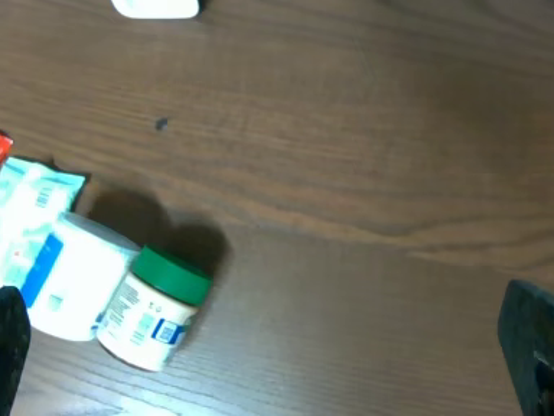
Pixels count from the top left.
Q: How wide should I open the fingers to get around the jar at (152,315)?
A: 2.6 inches
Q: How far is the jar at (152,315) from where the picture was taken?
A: 14.4 inches
